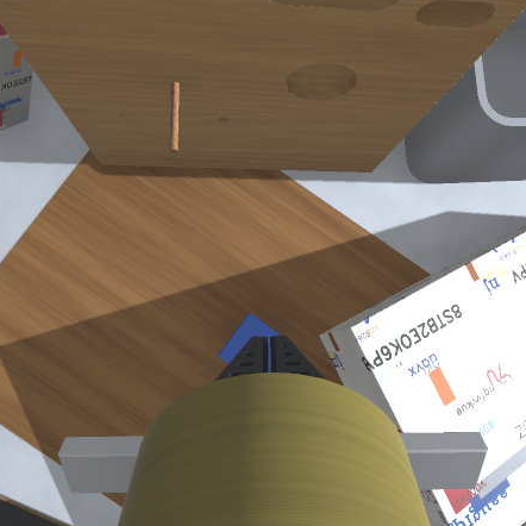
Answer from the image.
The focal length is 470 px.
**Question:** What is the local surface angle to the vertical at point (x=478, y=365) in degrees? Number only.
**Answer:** 76

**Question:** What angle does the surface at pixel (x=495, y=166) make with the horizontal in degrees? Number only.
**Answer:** 90

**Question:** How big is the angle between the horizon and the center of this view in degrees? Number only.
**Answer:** 80

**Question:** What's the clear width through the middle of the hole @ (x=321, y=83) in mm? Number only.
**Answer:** 36

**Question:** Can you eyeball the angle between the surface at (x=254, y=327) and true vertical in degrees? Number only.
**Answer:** 90

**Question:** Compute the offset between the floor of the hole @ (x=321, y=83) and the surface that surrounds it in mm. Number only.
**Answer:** 7

